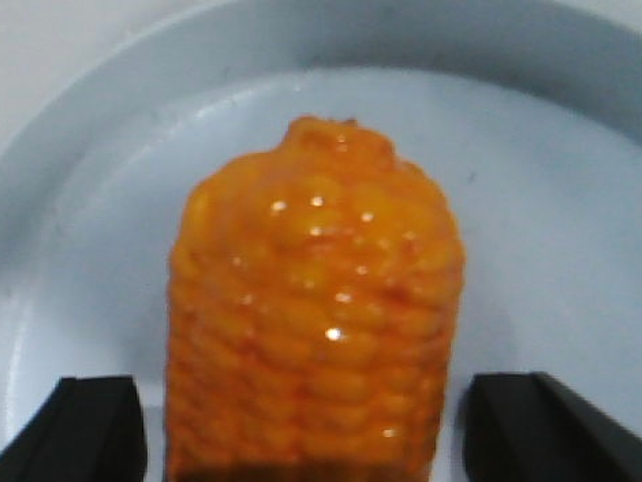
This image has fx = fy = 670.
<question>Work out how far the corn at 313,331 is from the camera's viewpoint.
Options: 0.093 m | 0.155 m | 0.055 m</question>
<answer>0.093 m</answer>
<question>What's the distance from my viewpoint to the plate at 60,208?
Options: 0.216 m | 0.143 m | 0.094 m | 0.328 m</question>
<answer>0.143 m</answer>
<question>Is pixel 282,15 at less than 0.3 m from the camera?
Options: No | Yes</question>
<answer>Yes</answer>
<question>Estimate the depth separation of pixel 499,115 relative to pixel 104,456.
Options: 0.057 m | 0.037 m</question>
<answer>0.037 m</answer>
